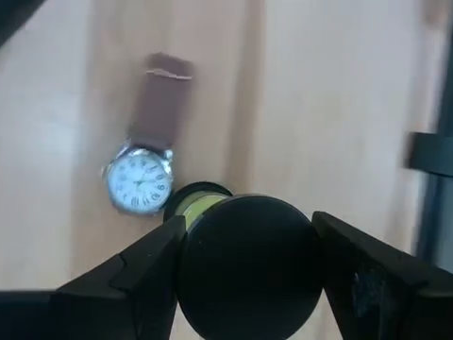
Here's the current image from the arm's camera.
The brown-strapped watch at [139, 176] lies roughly 8.7 cm from the fingertips.
